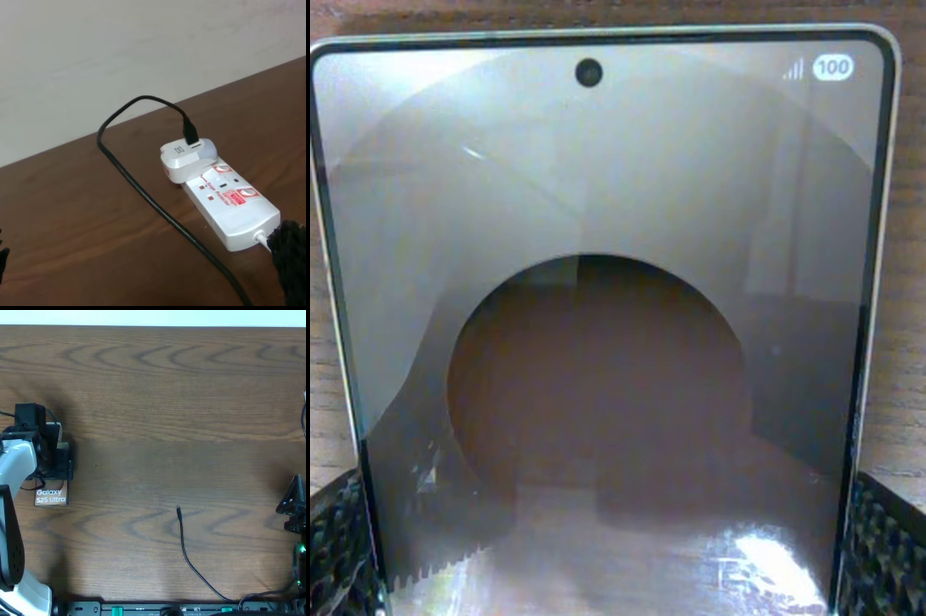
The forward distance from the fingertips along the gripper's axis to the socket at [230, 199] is 7 inches.
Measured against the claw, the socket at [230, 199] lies right.
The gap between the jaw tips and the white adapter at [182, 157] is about 10 inches.
